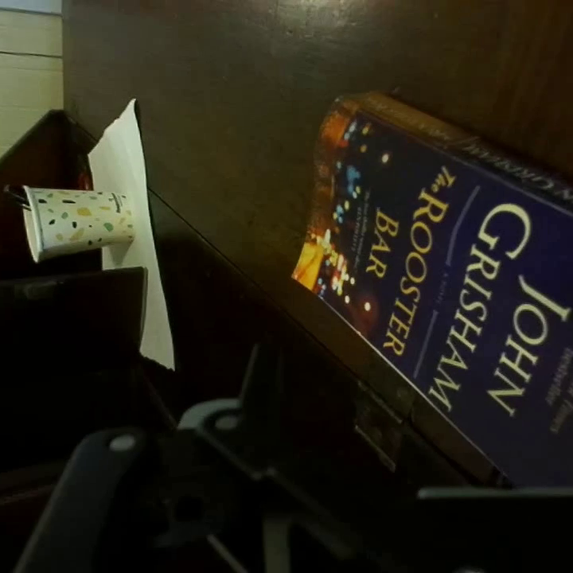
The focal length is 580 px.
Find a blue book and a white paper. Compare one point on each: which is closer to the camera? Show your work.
Blue book: at (492, 271), depth ≈ 22.0 cm
White paper: at (117, 153), depth ≈ 72.4 cm
Depths: 22.0 < 72.4
Answer: blue book
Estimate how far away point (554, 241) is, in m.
0.20
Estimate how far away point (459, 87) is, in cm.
26.7
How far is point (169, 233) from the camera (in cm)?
61.3
